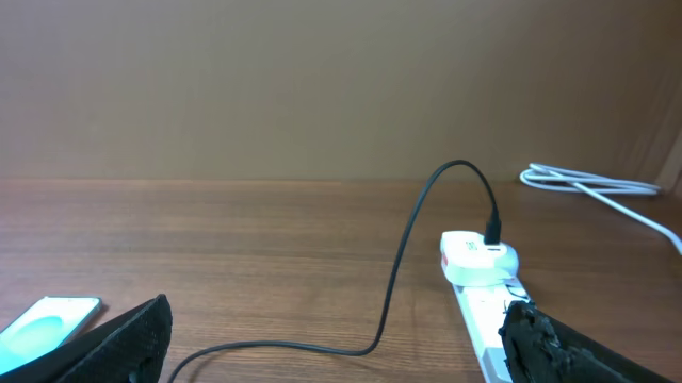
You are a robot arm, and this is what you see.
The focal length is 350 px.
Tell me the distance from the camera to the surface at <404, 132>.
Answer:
Depth: 24.1 inches.
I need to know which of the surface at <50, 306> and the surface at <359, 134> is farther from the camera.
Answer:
The surface at <359, 134> is more distant.
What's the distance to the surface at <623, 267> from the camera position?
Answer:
It's 16.1 inches away.
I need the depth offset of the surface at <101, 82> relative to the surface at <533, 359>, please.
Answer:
Depth difference is 19.8 inches.
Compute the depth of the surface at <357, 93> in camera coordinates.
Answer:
The camera is 23.0 inches from the surface at <357, 93>.
